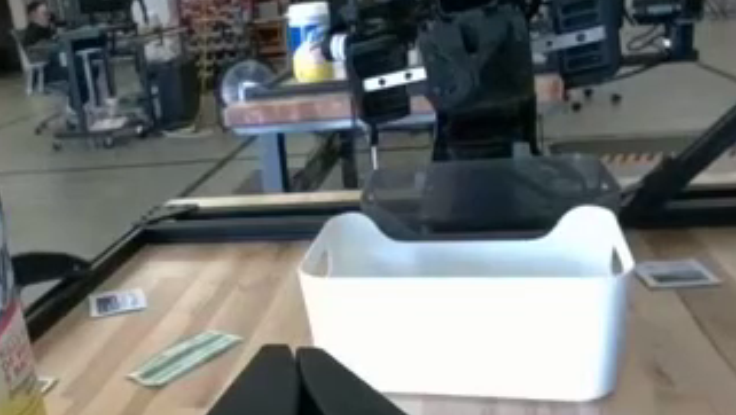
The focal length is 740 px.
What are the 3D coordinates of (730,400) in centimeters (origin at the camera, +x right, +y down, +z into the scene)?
(19.8, 10.9, 44.6)

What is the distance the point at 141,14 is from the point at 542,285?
16.531ft

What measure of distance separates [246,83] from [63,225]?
1.639m

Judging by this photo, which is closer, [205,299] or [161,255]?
[205,299]

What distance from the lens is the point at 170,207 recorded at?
0.861 m

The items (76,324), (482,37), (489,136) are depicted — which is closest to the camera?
(482,37)

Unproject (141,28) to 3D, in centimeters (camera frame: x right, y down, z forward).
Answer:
(-151.8, -119.5, 485.1)

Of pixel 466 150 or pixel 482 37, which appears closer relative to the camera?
pixel 482 37

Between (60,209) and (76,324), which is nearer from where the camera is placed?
(76,324)

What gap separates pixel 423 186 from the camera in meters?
0.648

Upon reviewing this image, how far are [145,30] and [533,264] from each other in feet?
15.555

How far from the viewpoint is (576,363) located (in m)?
0.436

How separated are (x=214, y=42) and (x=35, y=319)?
453.8cm

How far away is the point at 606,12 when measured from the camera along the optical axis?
0.550 m

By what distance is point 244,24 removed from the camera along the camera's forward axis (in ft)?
16.060

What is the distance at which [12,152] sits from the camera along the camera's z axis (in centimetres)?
481.9

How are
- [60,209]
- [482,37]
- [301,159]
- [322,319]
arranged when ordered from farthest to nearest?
[60,209] > [301,159] > [482,37] > [322,319]

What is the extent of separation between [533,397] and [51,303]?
16.24 inches

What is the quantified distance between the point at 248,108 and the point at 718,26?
362.1cm

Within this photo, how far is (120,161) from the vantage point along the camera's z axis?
14.004ft

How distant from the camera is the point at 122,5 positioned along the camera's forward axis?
4.825 m

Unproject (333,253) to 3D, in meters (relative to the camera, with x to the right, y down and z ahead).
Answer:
(-0.027, 0.033, 0.537)

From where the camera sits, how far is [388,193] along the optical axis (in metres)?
0.633
